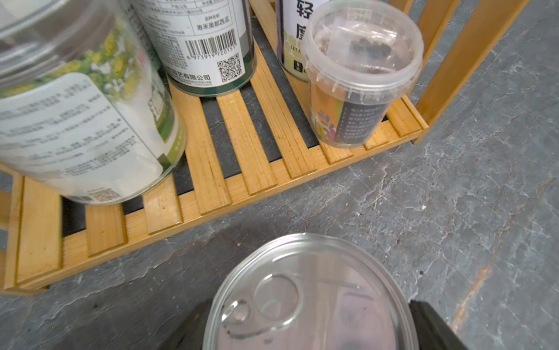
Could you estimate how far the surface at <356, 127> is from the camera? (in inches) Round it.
6 in

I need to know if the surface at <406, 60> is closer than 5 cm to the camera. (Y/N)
N

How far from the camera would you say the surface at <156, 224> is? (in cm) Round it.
16 cm

